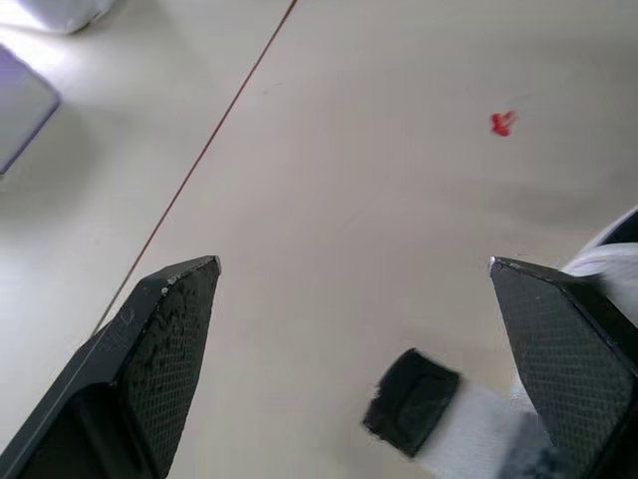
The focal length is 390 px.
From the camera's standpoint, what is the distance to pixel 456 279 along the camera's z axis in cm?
11.4

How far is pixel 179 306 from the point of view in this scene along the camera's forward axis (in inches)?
2.80

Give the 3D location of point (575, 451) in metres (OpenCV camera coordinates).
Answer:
(0.043, 0.036, 0.065)

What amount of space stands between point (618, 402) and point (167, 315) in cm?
7.0

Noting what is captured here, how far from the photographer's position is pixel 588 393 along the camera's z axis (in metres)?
0.06

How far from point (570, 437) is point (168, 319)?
0.237 ft

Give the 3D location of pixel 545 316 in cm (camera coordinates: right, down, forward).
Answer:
(4.3, 1.5, 7.4)

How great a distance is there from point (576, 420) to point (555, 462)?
1.5 centimetres

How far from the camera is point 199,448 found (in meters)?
0.10

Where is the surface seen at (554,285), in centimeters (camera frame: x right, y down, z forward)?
(4.4, 0.9, 7.3)

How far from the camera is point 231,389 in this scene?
10.4 cm

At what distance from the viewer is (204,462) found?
97 millimetres

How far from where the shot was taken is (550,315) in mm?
73

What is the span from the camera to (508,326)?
0.09 meters

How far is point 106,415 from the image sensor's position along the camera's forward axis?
0.06 meters
